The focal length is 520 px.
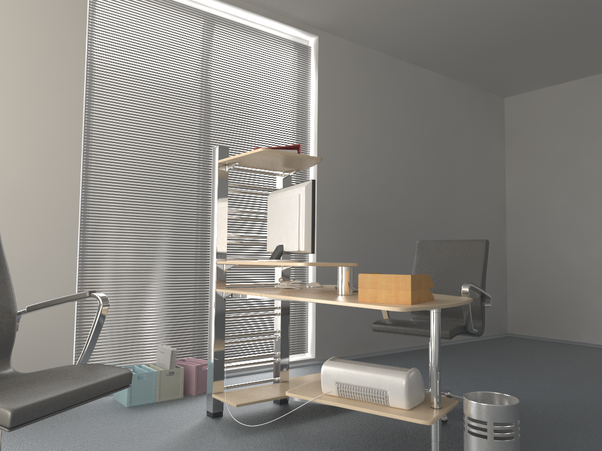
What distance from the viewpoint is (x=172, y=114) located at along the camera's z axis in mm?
3885

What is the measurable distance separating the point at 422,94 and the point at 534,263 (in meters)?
2.45

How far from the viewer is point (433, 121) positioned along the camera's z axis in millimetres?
5709

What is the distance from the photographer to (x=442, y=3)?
4229 millimetres

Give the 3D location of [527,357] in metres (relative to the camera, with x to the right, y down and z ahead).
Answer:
(2.16, 1.26, 4.97)

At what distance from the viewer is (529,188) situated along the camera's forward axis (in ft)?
20.7

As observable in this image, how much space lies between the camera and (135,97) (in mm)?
3710

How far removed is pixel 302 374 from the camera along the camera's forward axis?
13.5 ft

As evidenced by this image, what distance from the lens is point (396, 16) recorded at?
14.6 ft

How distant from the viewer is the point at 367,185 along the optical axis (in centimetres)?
503

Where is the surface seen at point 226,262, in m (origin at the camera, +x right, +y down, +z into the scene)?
(-0.41, 0.20, 2.89)

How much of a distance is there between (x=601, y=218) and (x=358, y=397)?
4.59 meters

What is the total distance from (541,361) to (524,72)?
10.2 feet

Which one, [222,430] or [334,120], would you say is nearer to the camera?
[222,430]

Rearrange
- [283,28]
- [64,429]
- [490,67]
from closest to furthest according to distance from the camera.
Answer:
[64,429] → [283,28] → [490,67]

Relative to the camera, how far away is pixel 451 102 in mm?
5926

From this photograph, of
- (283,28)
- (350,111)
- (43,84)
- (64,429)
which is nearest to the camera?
(64,429)

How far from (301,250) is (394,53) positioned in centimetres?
334

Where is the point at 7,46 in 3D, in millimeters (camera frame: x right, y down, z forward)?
(-1777, -1087, 3155)

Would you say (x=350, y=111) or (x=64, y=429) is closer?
(x=64, y=429)

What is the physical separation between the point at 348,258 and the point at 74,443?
287 cm

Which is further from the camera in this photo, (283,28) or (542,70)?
(542,70)

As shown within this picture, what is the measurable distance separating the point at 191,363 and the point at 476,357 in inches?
109
